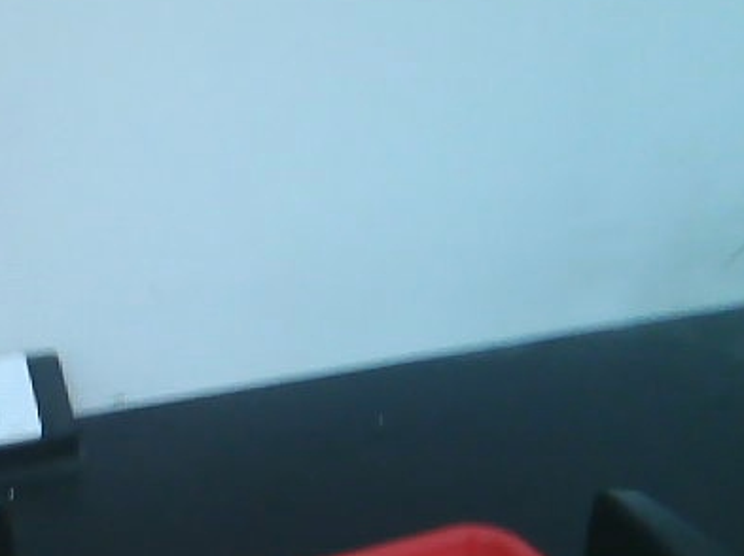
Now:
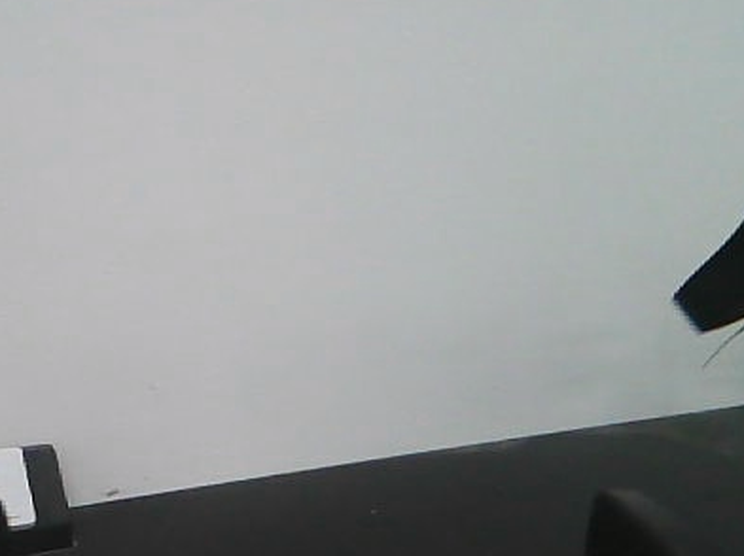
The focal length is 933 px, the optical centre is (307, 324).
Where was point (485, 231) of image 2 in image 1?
[504, 128]
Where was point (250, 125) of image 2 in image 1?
[256, 16]
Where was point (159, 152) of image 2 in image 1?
[159, 46]
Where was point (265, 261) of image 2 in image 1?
[272, 163]
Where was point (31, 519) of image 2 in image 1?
[36, 431]
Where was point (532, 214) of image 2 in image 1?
[555, 109]
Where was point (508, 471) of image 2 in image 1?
[519, 377]
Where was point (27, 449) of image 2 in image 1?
[31, 358]
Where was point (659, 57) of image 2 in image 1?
out of view
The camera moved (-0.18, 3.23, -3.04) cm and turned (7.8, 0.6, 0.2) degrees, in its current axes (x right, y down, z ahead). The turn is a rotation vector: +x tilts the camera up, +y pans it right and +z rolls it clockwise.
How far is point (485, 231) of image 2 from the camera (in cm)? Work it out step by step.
Match in image 1: (504, 128)
Lens distortion: small
Corrected for the turn = (504, 128) rotated by (-7.8, -0.6, -0.2) degrees = (490, 257)
Shift in y = 257 - 231 = 26 px
Pixels from centre = 257 - 324 = -67 px
Depth = (focal length * move down - pixels from centre * move ahead) / shift = (933 * 3.23 - (-67) * (-3.04)) / 26 = (3013.59 - 203.68) / 26 = 2809.91 / 26 = 108.1 cm
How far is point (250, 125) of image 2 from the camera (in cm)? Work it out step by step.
Match in image 1: (256, 16)
Lens distortion: small
Corrected for the turn = (256, 16) rotated by (-7.8, -0.6, -0.2) degrees = (247, 152)
Shift in y = 152 - 125 = 27 px
Pixels from centre = 152 - 324 = -172 px
Depth = (focal length * move down - pixels from centre * move ahead) / shift = (933 * 3.23 - (-172) * (-3.04)) / 27 = (3013.59 - 522.88) / 27 = 2490.71 / 27 = 92.2 cm
